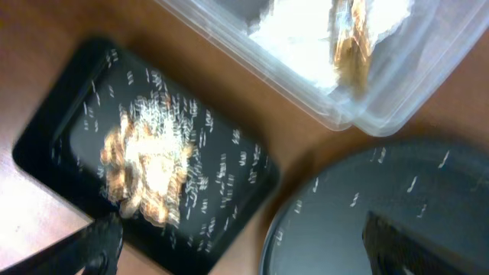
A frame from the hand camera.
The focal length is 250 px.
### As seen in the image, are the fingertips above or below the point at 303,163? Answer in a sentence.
The fingertips appear below the point at 303,163 in the image.

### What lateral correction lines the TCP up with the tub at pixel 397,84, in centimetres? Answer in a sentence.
In the left-right direction, the tub at pixel 397,84 is displaced from the claw by 18.2 cm right.

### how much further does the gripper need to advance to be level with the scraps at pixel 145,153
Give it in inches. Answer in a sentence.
To be level with the scraps at pixel 145,153, the gripper must still advance 7.8 in.

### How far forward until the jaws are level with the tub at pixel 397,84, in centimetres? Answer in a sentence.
The approach-axis offset between the TCP and the tub at pixel 397,84 is 22.1 cm.

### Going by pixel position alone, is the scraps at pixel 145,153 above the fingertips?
Yes.

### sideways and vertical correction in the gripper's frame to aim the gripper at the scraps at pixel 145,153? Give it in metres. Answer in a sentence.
To center the scraps at pixel 145,153 on the tool axis, the gripper moves 0.124 m left and 0.080 m down.

